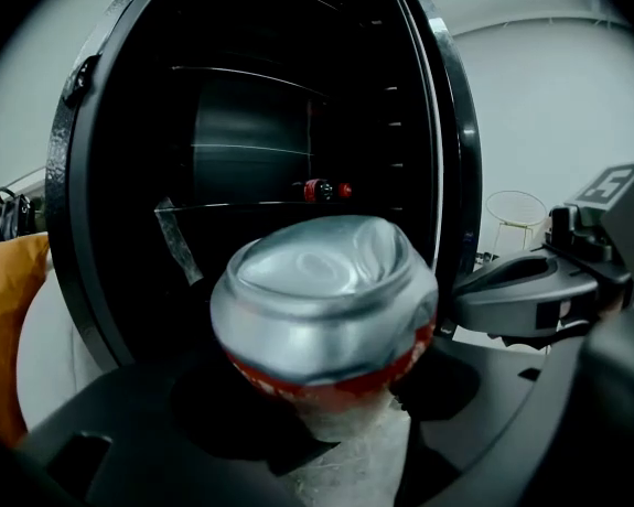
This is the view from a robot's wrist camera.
Prompt: What's the distance to point (457,135) from the camera position?
Response: around 154 mm

Prompt: What's the distance to point (472,282) from the camera position?
Response: around 95 mm

Prompt: What's the distance to point (248,180) from the camera position?
Response: around 342 mm

Prompt: What's the distance to point (264,143) from the camera position?
Response: around 338 mm

Prompt: What's the distance to point (433,152) from the camera position?
Response: around 182 mm

Prompt: What's the distance to point (222,117) from the camera position?
Response: around 274 mm

